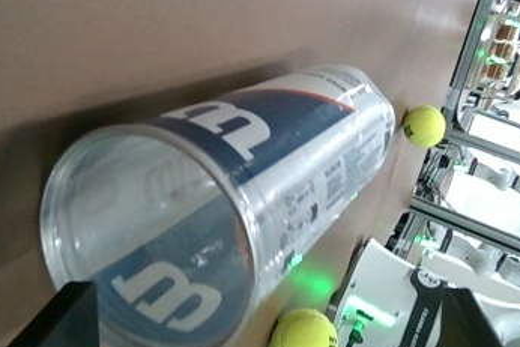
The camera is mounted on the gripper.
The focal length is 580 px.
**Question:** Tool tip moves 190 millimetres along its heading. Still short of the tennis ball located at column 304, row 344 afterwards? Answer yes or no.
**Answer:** yes

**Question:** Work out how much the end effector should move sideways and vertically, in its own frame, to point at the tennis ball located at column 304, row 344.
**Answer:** 7 millimetres to the right; 202 millimetres down

